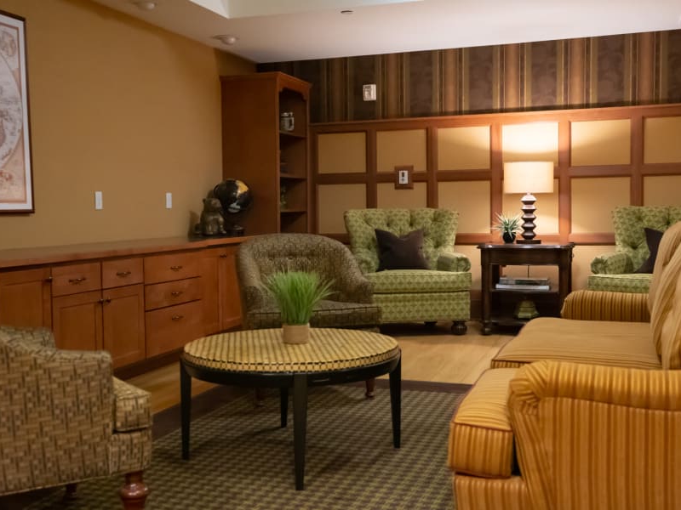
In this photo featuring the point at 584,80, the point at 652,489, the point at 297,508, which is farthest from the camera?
the point at 584,80

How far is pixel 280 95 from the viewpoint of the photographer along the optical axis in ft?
21.9

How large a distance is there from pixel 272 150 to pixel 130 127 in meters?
1.29

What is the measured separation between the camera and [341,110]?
688 cm

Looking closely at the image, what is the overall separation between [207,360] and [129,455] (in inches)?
26.5

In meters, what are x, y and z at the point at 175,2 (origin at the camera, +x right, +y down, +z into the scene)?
(-0.99, -1.51, 4.70)

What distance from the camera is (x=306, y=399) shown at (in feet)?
8.67

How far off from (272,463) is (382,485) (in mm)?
466

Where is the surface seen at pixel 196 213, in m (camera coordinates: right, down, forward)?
(-1.08, -0.31, 5.91)

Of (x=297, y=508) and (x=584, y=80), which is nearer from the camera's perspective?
(x=297, y=508)

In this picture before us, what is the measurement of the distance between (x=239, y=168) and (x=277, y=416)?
305cm

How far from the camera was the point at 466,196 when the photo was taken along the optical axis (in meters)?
6.48

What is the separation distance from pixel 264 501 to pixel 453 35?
4211mm

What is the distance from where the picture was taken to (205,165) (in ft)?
19.7

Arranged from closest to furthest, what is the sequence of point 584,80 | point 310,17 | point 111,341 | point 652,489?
point 652,489 → point 111,341 → point 310,17 → point 584,80

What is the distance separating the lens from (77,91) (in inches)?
179

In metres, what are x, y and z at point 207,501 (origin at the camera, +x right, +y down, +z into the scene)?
(-0.43, 0.80, 2.54)

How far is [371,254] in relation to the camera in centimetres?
606

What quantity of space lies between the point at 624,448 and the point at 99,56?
156 inches

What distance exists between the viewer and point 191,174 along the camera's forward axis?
5.82 metres

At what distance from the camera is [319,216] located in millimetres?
6927

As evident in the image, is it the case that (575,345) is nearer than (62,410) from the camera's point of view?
No
